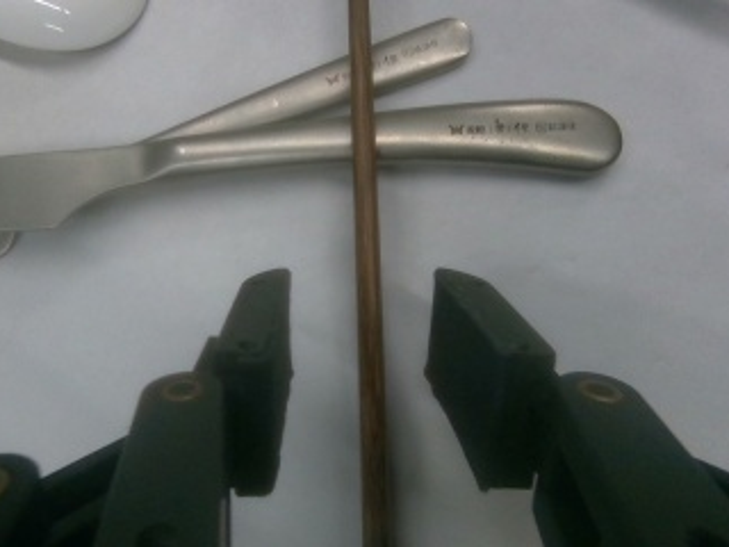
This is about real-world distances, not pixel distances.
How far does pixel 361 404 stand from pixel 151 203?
7.8 centimetres

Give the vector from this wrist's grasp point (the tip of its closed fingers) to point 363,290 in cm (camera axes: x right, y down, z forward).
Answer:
(0.2, -0.5, 0.6)

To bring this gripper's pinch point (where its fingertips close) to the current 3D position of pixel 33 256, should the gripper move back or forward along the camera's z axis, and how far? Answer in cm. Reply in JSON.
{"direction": "forward", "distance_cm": 1.9}

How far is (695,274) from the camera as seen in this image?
12.2cm

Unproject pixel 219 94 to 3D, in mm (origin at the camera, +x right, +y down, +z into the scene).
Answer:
(-40, -50, 134)

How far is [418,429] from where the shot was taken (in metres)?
0.122

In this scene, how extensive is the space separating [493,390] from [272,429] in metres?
0.033

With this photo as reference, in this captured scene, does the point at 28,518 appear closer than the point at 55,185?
Yes

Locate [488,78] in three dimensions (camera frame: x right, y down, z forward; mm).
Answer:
(31, -50, 130)

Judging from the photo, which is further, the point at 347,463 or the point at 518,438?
the point at 347,463

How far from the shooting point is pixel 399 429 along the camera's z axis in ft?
0.402

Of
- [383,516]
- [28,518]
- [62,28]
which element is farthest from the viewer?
[62,28]

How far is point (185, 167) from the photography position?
0.120 meters

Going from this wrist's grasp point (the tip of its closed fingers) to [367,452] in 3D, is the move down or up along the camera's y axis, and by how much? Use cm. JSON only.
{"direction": "down", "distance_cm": 3.3}

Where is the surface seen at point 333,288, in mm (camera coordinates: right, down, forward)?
(-8, 4, 127)

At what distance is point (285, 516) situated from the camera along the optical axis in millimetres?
122

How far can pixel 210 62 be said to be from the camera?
136 mm

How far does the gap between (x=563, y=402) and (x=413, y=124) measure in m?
0.077

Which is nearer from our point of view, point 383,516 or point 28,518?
point 28,518

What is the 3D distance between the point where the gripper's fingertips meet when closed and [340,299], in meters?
0.015

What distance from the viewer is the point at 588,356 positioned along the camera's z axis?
0.398 ft

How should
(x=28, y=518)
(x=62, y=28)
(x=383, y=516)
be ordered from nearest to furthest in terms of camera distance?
(x=28, y=518) < (x=383, y=516) < (x=62, y=28)

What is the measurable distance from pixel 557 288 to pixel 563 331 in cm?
1.0

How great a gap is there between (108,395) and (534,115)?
13.1cm

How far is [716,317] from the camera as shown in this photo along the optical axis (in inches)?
4.75

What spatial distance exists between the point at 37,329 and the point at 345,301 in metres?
0.087

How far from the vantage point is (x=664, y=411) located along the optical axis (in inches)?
4.70
